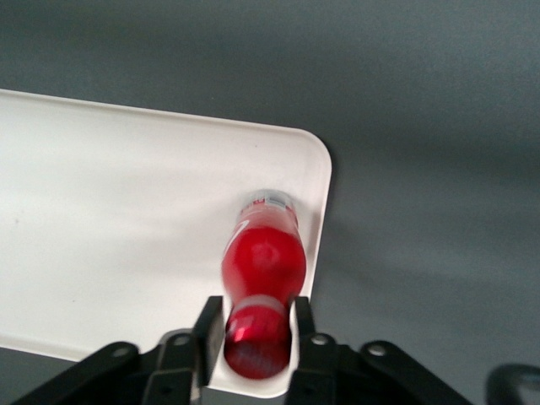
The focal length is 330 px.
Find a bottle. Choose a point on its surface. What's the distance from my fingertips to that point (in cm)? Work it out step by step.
Where the fingertips would meet: at (253, 314), depth ≈ 15.5 cm
Bottle: at (263, 265), depth ≈ 15.7 cm
Forward = object depth − fingertip depth = 15.7 − 15.5 = 0.2 cm
Right of the fingertips ≈ 0.5 cm
Down from the fingertips ≈ -2.3 cm
Total distance = √(forward² + right² + down²) = √(0.2² + 0.5² + (-2.3)²) = 2.4 cm
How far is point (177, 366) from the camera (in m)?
0.097
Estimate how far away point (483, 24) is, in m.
0.276
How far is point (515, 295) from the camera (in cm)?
30.6
